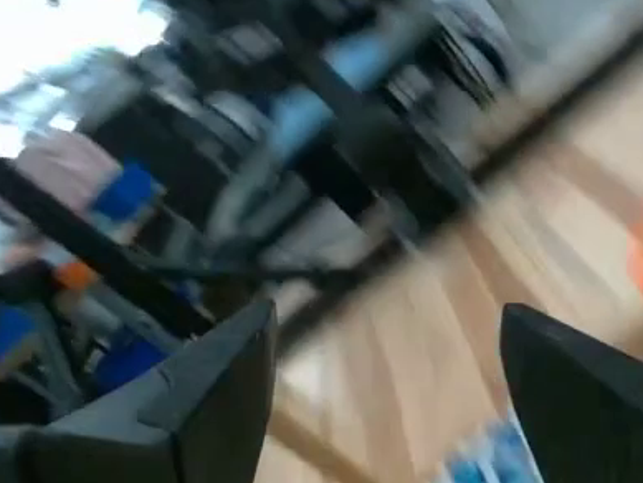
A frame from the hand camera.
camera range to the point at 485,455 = 40.4 centimetres
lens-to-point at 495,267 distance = 55.8 centimetres
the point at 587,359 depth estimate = 7.6 centimetres
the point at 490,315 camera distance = 51.4 centimetres
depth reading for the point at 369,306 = 70.2 centimetres
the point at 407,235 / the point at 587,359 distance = 64.3 centimetres
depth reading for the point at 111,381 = 267.6 centimetres
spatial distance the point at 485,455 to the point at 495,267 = 21.4 centimetres
